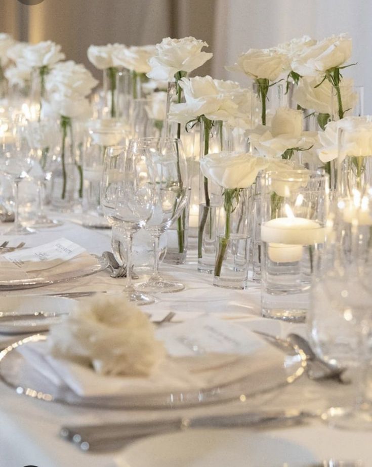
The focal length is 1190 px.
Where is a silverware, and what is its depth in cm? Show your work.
Position in the image: (159, 426)
Opposite edges: (62, 436), (317, 414)
Apparent size = √((317 - 62)² + (436 - 414)²) = 256 px
Real size ≈ 23.4 cm
Depth = focal length · real size / apparent size = 1190 · 23.4 / 256 = 108.8 cm
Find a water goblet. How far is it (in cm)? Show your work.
Position in the image: (128, 201)
Opposite edges: (124, 146), (137, 304)
Apparent size = √((137 - 124)² + (304 - 146)²) = 159 px
Real size ≈ 20.7 cm
Depth = focal length · real size / apparent size = 1190 · 20.7 / 159 = 154.9 cm
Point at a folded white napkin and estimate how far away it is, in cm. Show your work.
Position in the image: (162, 372)
Opposite edges: (29, 364), (282, 362)
Apparent size = √((282 - 29)² + (364 - 362)²) = 253 px
Real size ≈ 24.7 cm
Depth = focal length · real size / apparent size = 1190 · 24.7 / 253 = 116.2 cm
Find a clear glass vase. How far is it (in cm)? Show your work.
Position in the image: (210, 193)
Opposite edges: (204, 271), (214, 121)
Apparent size = √((214 - 204)² + (271 - 121)²) = 150 px
Real size ≈ 22.5 cm
Depth = focal length · real size / apparent size = 1190 · 22.5 / 150 = 178.5 cm
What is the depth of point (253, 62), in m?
1.68
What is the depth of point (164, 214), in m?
1.67
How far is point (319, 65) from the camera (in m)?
1.64
